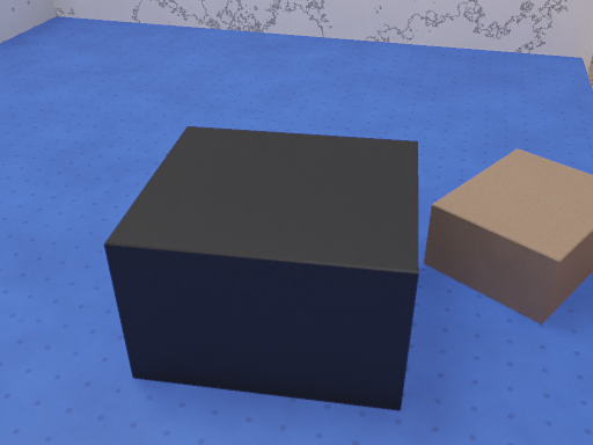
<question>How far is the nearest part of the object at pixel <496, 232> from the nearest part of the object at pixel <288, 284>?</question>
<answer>0.5 inches</answer>
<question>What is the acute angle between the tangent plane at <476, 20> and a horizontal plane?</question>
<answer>90 deg</answer>
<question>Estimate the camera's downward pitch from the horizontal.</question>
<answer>34 deg</answer>
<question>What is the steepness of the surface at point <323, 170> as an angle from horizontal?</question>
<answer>0 deg</answer>
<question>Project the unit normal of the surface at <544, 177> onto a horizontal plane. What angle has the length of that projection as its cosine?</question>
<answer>90 deg</answer>
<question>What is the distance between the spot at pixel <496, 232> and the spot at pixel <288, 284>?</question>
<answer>6.2 inches</answer>
